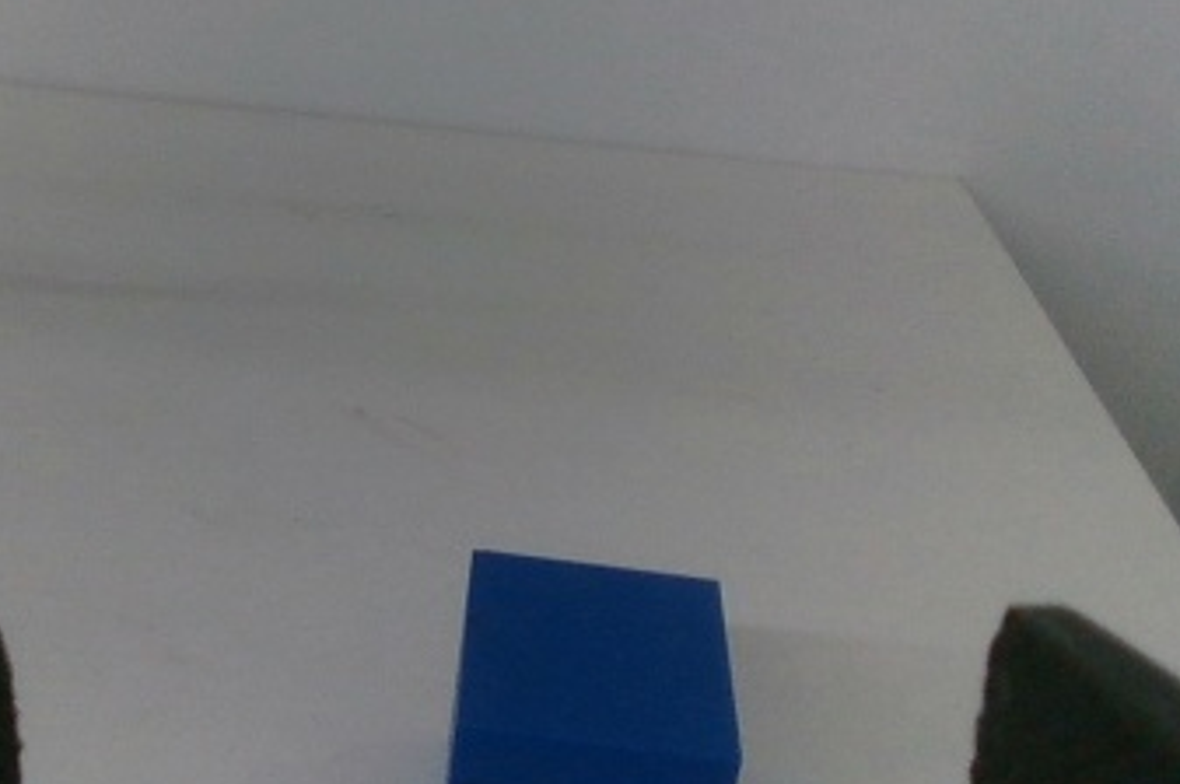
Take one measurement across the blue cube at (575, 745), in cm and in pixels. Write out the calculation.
True size ≈ 4.8 cm
Endpoints: (451, 732), (740, 764)
Apparent size = sqrt((740 - 451)^2 + (764 - 732)^2) = 291 px
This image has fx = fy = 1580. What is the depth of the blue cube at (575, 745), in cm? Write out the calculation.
Distance from the camera = focal length * true size / apparent size = 1580 * 4.8 / 291 = 26.1 cm
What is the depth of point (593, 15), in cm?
62.9
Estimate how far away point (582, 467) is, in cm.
43.0
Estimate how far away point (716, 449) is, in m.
0.445
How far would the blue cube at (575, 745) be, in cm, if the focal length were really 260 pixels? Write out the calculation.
Distance from the camera = focal length * true size / apparent size = 260 * 4.8 / 291 = 4.3 cm
